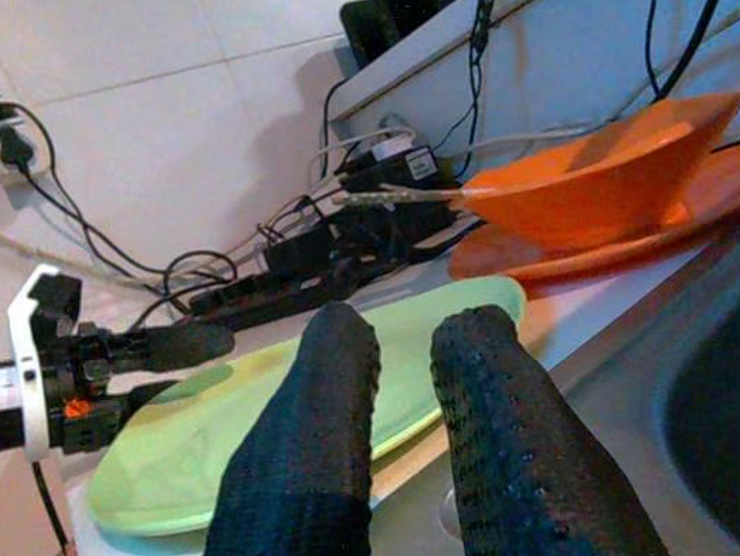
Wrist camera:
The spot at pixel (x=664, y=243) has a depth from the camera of 0.31 m.
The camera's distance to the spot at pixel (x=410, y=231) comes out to 0.67 m.
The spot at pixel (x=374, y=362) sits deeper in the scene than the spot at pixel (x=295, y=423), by 0.03 m.
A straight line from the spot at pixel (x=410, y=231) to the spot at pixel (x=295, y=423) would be 0.61 m long.
